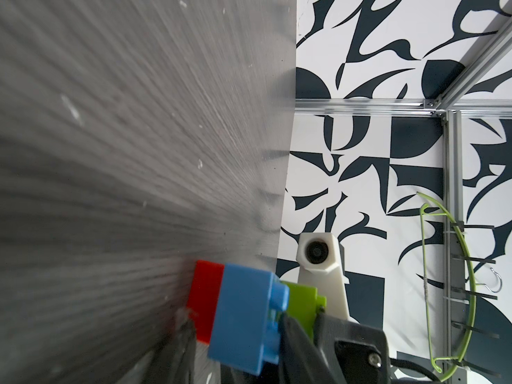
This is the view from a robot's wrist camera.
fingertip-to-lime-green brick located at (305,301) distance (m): 0.051
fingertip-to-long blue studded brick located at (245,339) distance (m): 0.015
